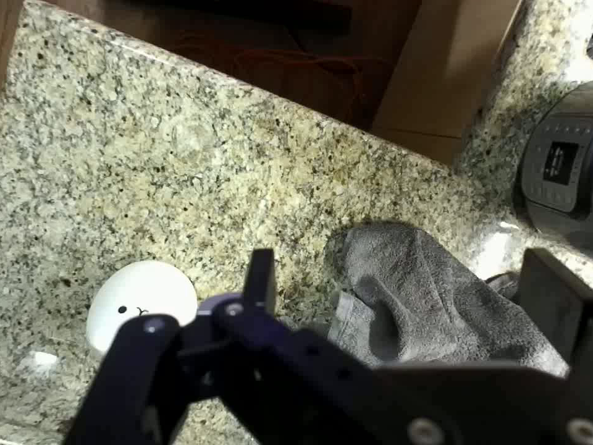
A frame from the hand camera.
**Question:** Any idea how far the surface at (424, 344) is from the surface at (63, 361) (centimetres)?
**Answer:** 48.4 cm

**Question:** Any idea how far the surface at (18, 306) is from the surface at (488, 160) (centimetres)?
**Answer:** 65.4 cm

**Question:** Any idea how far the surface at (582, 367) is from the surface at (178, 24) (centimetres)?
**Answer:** 140.6 cm

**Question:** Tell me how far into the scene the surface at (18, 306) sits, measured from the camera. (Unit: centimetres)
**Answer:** 60.9 cm

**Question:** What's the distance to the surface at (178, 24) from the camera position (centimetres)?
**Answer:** 130.1 cm

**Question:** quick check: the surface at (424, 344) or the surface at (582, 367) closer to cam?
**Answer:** the surface at (582, 367)

